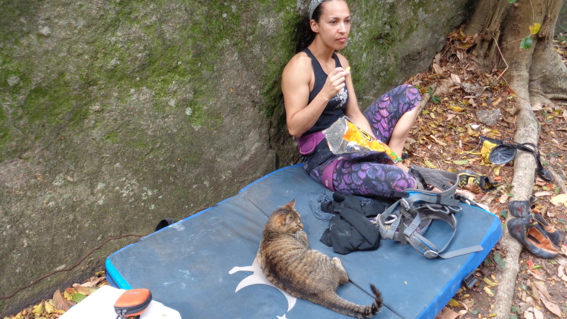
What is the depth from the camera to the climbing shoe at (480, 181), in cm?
379.7
